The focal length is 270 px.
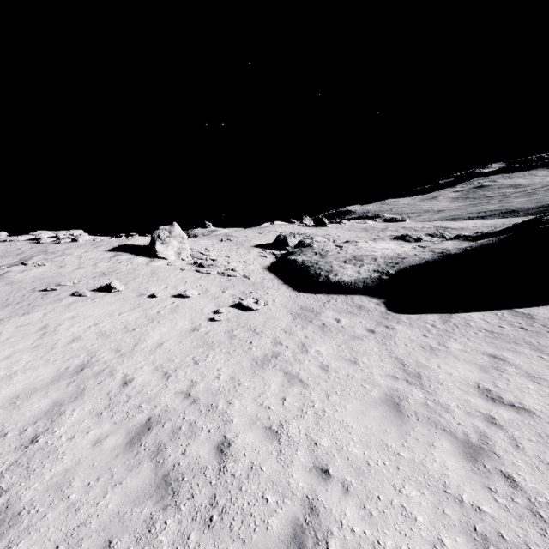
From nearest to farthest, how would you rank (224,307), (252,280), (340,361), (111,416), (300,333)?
1. (111,416)
2. (340,361)
3. (300,333)
4. (224,307)
5. (252,280)

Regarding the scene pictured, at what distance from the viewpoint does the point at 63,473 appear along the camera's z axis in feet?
16.9

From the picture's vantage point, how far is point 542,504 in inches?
166

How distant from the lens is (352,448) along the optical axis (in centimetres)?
543

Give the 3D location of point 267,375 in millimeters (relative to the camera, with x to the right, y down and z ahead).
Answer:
(-220, 3047, 8297)

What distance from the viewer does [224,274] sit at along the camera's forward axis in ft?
69.9

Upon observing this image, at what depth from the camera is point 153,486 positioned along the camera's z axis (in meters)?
4.75

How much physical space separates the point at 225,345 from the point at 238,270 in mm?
13020

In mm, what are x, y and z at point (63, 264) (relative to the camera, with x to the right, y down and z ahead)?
(-15787, -740, 20578)

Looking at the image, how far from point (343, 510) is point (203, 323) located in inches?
379

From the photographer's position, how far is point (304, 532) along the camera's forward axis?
3.91 meters

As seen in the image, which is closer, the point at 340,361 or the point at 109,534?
the point at 109,534

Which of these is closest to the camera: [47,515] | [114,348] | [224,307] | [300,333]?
[47,515]

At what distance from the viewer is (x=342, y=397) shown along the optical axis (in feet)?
23.3

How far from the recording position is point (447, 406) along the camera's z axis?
670cm

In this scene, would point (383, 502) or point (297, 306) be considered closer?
point (383, 502)

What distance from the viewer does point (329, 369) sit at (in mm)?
8594

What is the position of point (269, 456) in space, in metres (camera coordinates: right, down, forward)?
(-0.09, 3.49, 5.26)

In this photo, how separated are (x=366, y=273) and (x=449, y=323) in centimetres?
700

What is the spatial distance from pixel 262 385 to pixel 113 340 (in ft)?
21.5

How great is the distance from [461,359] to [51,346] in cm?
1433

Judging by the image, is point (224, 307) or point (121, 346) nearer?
point (121, 346)

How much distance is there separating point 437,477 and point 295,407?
9.97ft
